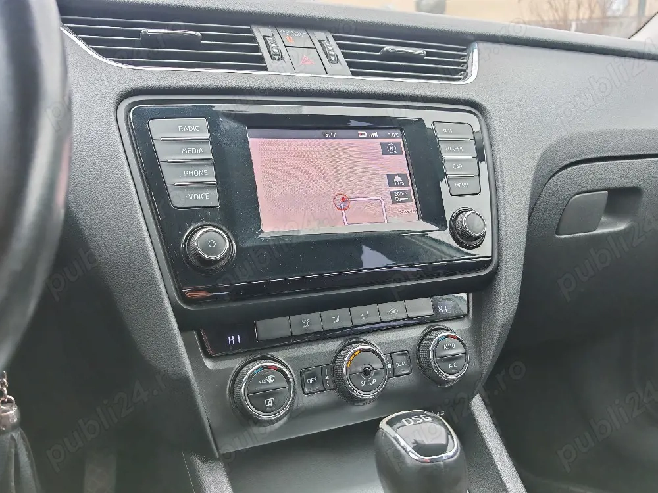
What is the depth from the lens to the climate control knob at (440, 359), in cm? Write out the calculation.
Edge pixels: (444, 328), (444, 385)
Actual size across the line of sight: about 4.4 cm
Size in pixels = 385 - 328 = 57 px
Focal length: about 510 px
Distance = focal length * actual size / size in pixels = 510 * 4.4 / 57 = 39.4 cm
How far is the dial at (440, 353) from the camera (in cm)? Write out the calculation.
Edge pixels: (444, 328), (444, 385)
Actual size across the line of sight: about 4.4 cm
Size in pixels = 385 - 328 = 57 px
Distance = focal length * actual size / size in pixels = 510 * 4.4 / 57 = 39.4 cm
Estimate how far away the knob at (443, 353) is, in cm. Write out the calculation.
Edge pixels: (444, 328), (444, 385)
Actual size across the line of sight: about 4.4 cm
Size in pixels = 385 - 328 = 57 px
Distance = focal length * actual size / size in pixels = 510 * 4.4 / 57 = 39.4 cm
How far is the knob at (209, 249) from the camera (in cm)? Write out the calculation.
Edge pixels: (185, 247), (233, 247)
Actual size across the line of sight: about 3.1 cm
Size in pixels = 233 - 185 = 48 px
Distance = focal length * actual size / size in pixels = 510 * 3.1 / 48 = 32.9 cm
